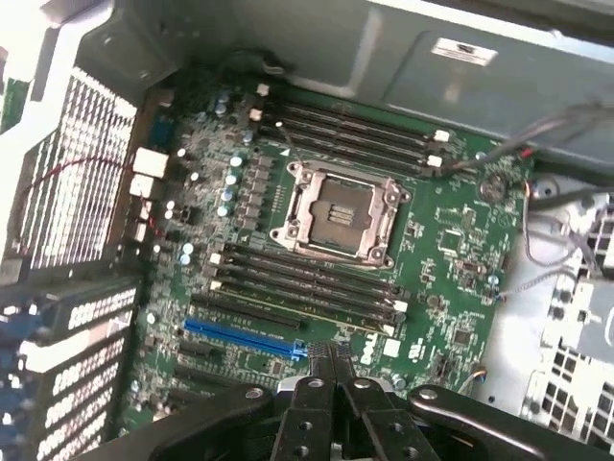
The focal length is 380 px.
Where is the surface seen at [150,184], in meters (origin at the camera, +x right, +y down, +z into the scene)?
(-0.117, -0.038, 0.282)

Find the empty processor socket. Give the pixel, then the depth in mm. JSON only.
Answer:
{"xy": [335, 212], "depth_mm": 306}

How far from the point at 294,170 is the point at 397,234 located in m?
0.100

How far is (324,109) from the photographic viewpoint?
30.3 centimetres

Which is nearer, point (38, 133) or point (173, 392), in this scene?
point (38, 133)

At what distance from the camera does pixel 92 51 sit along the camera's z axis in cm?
19.6

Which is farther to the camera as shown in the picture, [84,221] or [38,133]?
[84,221]

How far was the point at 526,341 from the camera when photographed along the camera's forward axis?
1.062ft

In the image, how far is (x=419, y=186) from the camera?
0.308 m

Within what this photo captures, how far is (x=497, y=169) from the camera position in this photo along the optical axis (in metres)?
0.308

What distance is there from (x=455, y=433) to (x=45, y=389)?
220 millimetres

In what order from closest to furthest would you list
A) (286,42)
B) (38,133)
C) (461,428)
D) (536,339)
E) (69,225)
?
(461,428) < (38,133) < (69,225) < (286,42) < (536,339)

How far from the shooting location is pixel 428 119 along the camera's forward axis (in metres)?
0.303

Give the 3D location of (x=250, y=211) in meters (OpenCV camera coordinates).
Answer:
(-0.044, -0.019, 0.302)

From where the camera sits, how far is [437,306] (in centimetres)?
30.9

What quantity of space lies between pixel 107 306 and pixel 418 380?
245 mm

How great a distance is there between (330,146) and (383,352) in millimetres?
174

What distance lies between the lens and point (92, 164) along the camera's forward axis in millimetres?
236

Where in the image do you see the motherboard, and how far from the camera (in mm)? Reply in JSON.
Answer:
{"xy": [442, 260], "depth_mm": 309}
